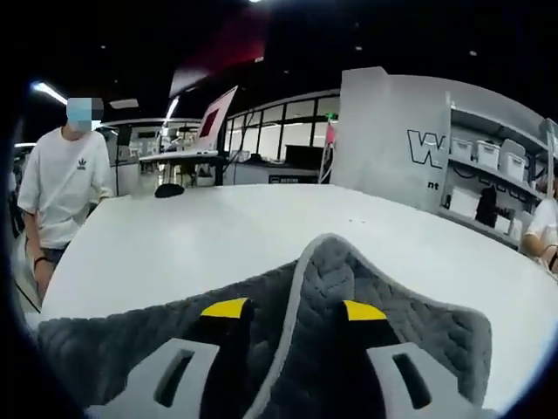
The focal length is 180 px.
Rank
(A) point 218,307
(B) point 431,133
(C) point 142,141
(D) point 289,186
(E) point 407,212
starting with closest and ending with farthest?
1. (A) point 218,307
2. (E) point 407,212
3. (D) point 289,186
4. (B) point 431,133
5. (C) point 142,141

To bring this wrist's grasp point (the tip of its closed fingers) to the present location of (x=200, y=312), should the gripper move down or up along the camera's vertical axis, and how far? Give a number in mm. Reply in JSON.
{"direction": "down", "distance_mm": 21}

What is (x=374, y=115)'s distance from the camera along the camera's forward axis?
2137mm

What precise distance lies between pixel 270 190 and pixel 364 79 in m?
2.732

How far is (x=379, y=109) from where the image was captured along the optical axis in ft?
6.787

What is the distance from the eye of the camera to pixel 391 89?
1.932 metres

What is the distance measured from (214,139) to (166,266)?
481 mm

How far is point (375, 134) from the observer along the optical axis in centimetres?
220.5

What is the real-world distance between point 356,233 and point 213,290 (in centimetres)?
29.1

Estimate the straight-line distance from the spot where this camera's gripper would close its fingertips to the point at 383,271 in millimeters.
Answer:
155

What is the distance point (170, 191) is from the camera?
468 millimetres

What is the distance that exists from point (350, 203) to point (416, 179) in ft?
1.972

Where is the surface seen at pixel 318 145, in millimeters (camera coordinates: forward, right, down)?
(3575, 632, -1508)

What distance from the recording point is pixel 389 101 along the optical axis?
1957 millimetres

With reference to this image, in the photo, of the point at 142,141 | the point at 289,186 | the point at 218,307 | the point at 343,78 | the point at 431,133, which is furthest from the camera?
the point at 142,141

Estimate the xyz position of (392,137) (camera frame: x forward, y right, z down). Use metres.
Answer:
(2.129, 1.484, -1.145)

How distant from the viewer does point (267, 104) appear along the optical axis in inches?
174.45

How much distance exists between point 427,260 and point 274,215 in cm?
33.0

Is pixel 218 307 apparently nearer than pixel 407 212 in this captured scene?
Yes

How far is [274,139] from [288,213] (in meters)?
4.538

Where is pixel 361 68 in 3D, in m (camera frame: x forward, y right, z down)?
(2.016, 1.155, -2.362)

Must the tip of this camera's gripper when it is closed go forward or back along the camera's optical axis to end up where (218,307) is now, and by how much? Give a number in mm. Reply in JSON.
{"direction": "back", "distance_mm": 39}

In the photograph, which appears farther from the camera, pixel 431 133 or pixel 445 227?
pixel 431 133

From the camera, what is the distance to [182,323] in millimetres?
107

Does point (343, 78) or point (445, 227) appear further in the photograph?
point (343, 78)

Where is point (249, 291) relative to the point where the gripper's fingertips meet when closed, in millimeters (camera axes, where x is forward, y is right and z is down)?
(29, -46, 12)

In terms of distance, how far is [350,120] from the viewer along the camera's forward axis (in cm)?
236.9
